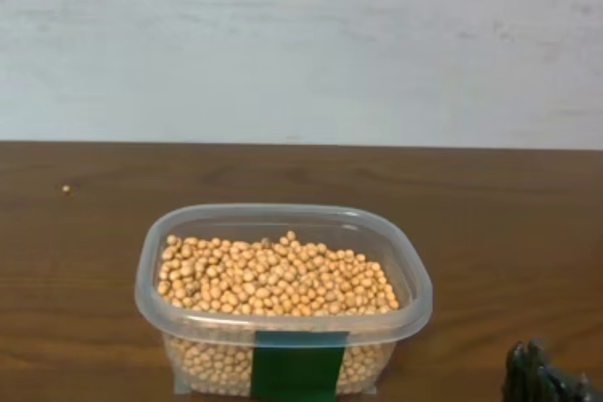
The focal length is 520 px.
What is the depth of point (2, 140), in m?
0.61
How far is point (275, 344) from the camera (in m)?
0.25
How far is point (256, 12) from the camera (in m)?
0.54
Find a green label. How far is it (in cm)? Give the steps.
Position in the image: (293, 370)
Edge pixels: (254, 360), (338, 372)
Apparent size = sqrt((338 - 254)**2 + (372 - 360)**2) = 85 px
Actual size ~ 4.5 cm
Depth = focal length * actual size / apparent size = 520 * 4.5 / 85 = 27.5 cm
